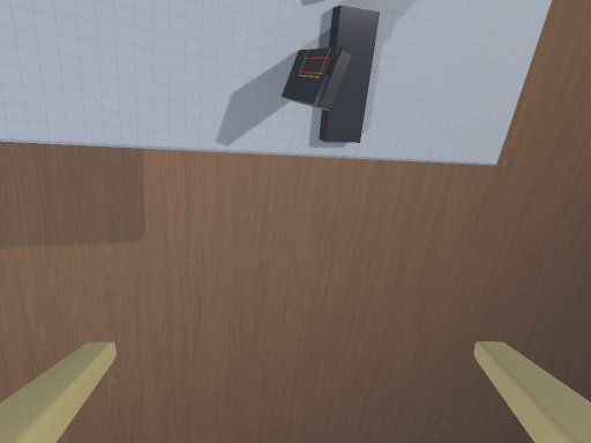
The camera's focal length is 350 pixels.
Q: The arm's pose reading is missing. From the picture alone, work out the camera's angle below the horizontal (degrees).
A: 58 deg.
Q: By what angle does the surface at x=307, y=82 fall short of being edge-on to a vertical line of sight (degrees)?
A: 0 deg.
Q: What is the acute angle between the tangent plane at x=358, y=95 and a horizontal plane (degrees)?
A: 0 deg.
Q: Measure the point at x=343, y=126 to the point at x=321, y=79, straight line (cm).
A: 6 cm.
